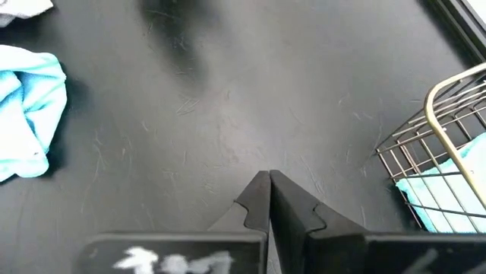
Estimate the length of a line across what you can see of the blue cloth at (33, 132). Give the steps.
Actual span ≈ 13.0 cm
Edge pixels: (33, 53), (33, 176)
Span in the image = 176 - 53 = 123 px
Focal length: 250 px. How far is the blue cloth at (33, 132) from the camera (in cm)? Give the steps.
Depth = focal length · actual span / span in the image = 250 · 13.0 / 123 = 26.4 cm
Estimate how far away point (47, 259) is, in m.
0.244
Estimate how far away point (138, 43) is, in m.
0.310
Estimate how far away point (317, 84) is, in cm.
29.3
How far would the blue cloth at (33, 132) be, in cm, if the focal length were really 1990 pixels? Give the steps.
Depth = focal length · actual span / span in the image = 1990 · 13.0 / 123 = 210.3 cm
